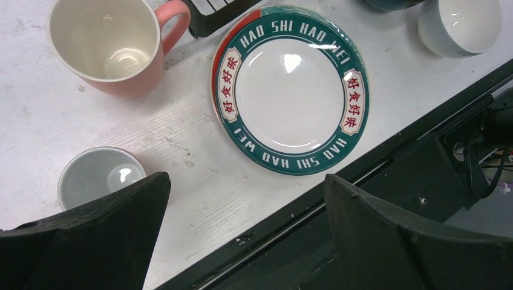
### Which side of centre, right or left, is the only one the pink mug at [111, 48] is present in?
left

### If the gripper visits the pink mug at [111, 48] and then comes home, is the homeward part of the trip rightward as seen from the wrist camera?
yes

